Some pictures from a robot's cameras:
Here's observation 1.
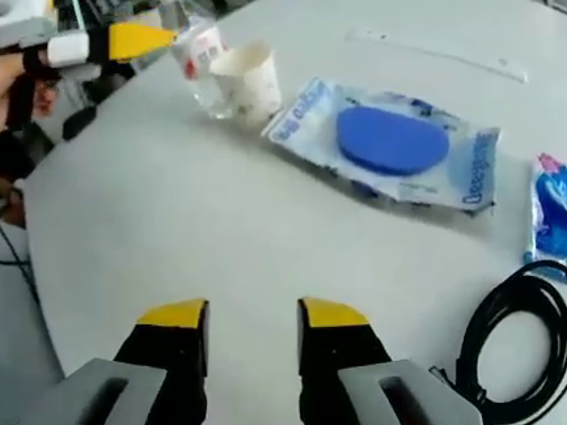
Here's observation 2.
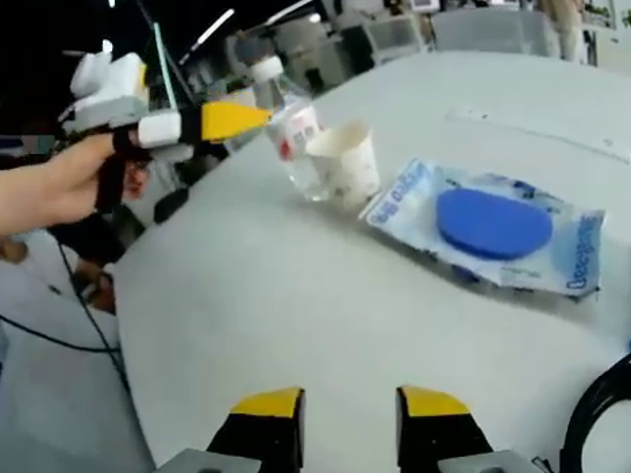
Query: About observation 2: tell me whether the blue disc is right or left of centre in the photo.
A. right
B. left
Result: A. right
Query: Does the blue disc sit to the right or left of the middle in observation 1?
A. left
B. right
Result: B. right
